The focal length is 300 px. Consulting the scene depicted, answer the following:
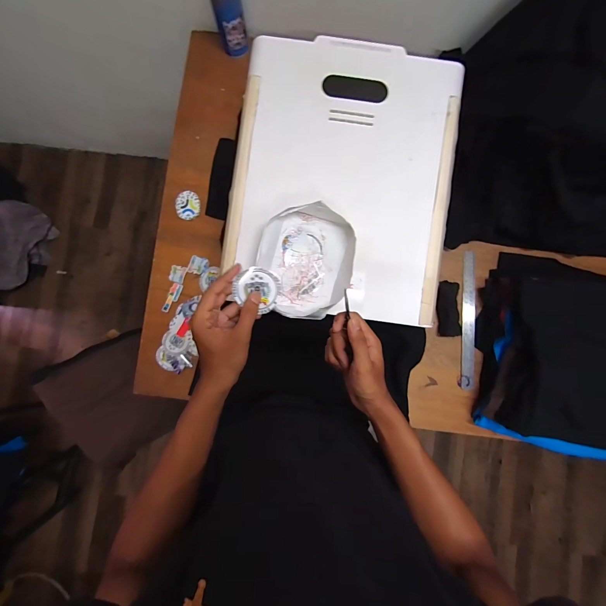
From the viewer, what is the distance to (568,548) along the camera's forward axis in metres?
1.483

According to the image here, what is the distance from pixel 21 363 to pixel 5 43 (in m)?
1.427

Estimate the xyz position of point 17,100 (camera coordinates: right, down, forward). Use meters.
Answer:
(-1.356, -0.961, 1.427)

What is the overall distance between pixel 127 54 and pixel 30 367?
161.5 centimetres

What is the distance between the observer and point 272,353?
74.1 centimetres

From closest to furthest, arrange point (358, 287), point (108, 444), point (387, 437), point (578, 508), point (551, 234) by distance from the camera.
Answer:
point (387, 437) < point (358, 287) < point (551, 234) < point (108, 444) < point (578, 508)

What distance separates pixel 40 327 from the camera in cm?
148.7

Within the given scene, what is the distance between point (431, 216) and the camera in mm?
551

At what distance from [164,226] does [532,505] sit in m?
2.034

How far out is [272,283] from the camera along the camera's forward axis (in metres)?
0.406

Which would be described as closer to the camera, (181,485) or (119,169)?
(181,485)

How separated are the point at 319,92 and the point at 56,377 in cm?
104.7

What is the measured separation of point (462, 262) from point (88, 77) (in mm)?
1856

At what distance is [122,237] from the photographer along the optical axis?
1.501 m

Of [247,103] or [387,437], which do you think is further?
[247,103]

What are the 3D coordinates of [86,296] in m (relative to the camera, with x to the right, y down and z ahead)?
(-1.095, -0.030, 1.521)

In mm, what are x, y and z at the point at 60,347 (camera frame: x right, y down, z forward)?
(-1218, 225, 1511)

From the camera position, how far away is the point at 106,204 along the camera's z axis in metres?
1.592

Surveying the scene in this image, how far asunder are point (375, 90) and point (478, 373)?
2.106 feet

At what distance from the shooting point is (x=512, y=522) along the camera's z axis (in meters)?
1.462

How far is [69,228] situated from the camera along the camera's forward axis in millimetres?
1548

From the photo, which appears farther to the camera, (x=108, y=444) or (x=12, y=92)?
(x=12, y=92)

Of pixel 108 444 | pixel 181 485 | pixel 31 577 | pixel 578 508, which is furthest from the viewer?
pixel 578 508
